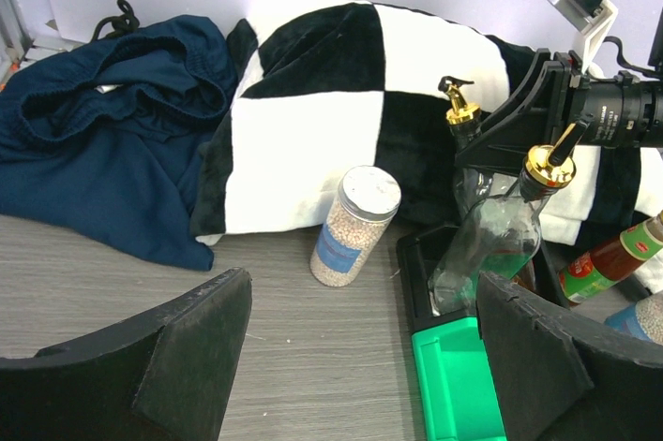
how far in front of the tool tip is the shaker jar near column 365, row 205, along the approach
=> That'd be 161 mm.
